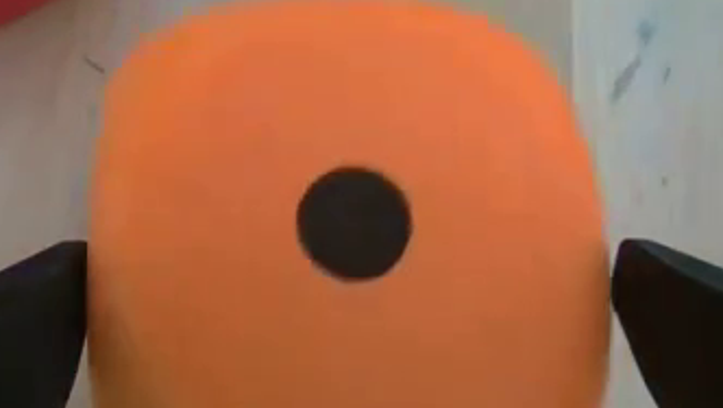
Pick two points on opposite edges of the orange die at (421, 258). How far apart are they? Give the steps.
Real size ~ 7.5 cm
Edge pixels: (92, 258), (606, 258)
Size in the image = 606 - 92 = 514 px
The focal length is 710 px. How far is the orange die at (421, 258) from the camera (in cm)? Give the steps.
Distance from the camera = focal length * real size / size in the image = 710 * 7.5 / 514 = 10.4 cm
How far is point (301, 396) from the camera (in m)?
0.095
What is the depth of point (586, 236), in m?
0.104
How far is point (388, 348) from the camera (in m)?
0.097
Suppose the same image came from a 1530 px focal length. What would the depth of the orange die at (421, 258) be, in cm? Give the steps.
Distance from the camera = focal length * real size / size in the image = 1530 * 7.5 / 514 = 22.3 cm
